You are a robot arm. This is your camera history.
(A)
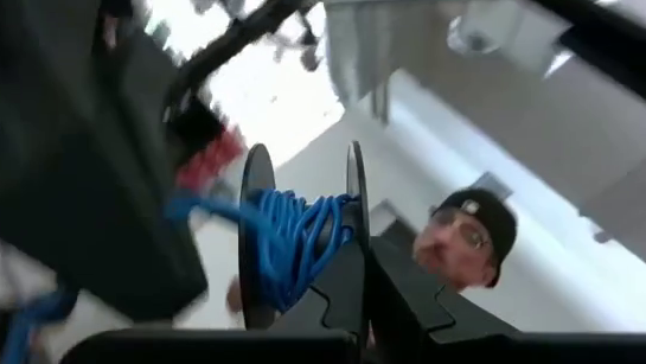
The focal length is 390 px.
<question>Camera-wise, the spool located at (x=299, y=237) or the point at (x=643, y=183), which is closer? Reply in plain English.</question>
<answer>That would be the spool located at (x=299, y=237).</answer>
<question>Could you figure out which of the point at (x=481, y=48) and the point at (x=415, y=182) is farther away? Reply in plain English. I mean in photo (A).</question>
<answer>That would be the point at (x=415, y=182).</answer>
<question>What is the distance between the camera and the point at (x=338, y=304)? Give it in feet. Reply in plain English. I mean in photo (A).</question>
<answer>Estimated at 0.2 feet.</answer>
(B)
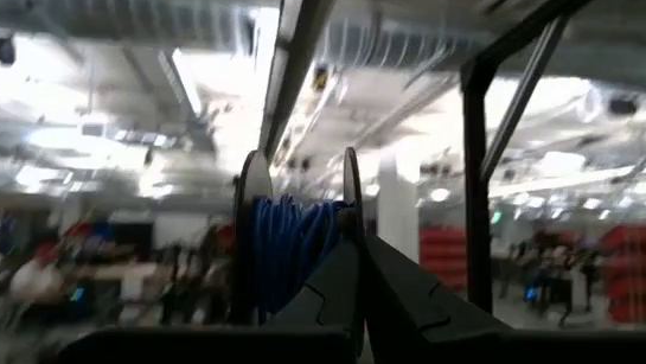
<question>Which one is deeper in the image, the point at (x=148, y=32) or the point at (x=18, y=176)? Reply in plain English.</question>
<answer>The point at (x=18, y=176) is the more distant one.</answer>
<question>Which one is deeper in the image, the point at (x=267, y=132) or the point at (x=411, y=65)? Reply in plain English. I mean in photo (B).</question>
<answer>The farther one is the point at (x=267, y=132).</answer>
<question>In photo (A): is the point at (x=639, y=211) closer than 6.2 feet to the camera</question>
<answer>No.</answer>
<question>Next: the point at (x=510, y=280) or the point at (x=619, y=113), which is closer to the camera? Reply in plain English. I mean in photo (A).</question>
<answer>The point at (x=619, y=113) is nearer.</answer>
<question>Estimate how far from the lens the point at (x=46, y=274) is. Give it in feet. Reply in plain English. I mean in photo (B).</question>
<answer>Maybe 13.8 feet.</answer>
